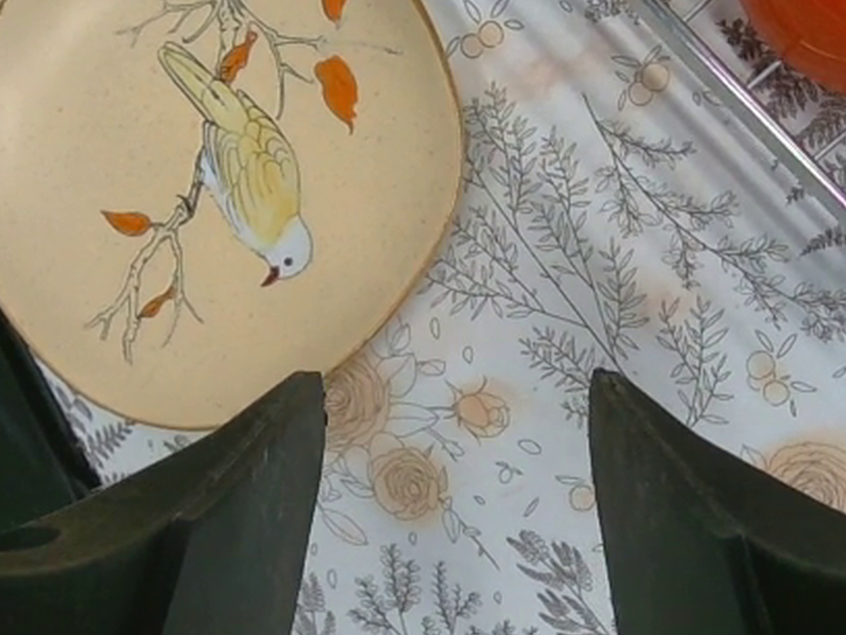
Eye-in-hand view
Q: is the bird plate near x=210, y=125 left of the gripper?
(A) No
(B) Yes
A: (B)
Q: Determine whether a 0.3 metres forward translation of the gripper moves the fingertips beyond the point level with the bird plate near x=210, y=125.
(A) Yes
(B) No
A: (A)
